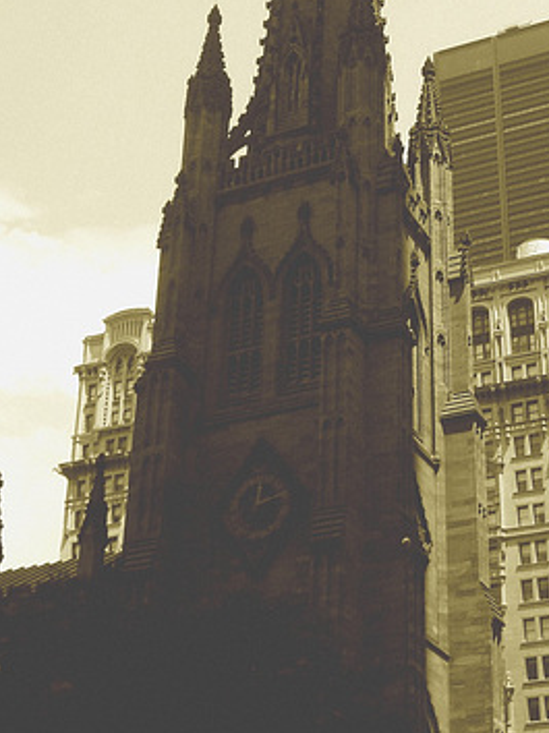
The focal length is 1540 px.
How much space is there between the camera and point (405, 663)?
45.8 metres

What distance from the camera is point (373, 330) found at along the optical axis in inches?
2058

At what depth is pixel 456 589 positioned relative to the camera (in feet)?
168

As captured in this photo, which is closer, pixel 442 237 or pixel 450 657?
pixel 450 657

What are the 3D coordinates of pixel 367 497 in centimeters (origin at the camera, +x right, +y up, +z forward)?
(300, -421, 4947)

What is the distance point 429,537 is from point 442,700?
534 centimetres

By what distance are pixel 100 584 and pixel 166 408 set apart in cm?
643

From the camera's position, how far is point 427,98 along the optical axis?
6422cm

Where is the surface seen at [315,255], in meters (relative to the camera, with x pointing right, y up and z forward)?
(1.49, 3.99, 55.14)

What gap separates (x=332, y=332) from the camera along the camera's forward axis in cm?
5119

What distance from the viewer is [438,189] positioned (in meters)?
61.4

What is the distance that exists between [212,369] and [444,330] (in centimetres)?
903

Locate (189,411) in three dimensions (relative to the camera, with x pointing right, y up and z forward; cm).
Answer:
(-295, -154, 5384)

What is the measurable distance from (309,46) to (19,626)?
89.6ft

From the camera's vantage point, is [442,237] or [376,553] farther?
[442,237]

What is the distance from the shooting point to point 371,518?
4899 cm

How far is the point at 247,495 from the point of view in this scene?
51.2 meters

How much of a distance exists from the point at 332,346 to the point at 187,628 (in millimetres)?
12185

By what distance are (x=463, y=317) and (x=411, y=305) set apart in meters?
5.54

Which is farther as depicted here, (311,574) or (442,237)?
(442,237)

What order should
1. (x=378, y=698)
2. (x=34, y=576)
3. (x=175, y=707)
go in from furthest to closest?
(x=34, y=576) → (x=378, y=698) → (x=175, y=707)

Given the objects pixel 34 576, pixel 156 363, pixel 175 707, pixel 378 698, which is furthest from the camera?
pixel 34 576

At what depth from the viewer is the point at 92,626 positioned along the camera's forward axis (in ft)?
137
